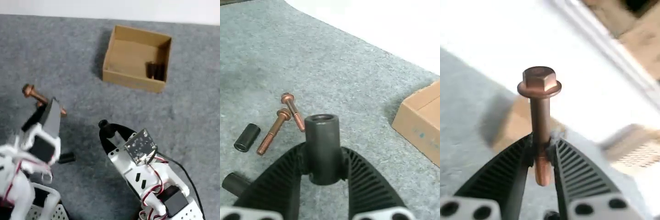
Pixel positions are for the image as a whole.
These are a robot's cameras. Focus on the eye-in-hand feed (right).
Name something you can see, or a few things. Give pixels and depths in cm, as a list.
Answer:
- copper bolt (540, 115): 11.0 cm

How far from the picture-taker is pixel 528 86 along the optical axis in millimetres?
105

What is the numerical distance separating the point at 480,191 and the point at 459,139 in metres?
0.297

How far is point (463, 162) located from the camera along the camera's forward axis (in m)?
0.331

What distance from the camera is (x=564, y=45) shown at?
1.668 feet

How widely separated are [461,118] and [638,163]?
0.603 metres

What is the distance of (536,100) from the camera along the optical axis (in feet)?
0.347

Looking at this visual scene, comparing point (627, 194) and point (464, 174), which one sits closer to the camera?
point (464, 174)

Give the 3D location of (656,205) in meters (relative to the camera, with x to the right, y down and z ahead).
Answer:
(0.531, 0.479, 1.057)

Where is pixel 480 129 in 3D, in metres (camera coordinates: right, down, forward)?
(-0.137, 0.038, 0.403)

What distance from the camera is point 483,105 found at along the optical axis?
17.90 inches

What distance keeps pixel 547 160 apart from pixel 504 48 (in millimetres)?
428

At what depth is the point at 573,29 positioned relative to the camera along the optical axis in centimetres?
48.6

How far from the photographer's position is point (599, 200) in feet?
0.252

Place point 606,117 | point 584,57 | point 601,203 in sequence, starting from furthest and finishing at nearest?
point 606,117, point 584,57, point 601,203

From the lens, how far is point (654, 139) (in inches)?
27.34

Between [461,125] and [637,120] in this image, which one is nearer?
[461,125]

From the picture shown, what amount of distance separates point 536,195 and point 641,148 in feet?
1.385
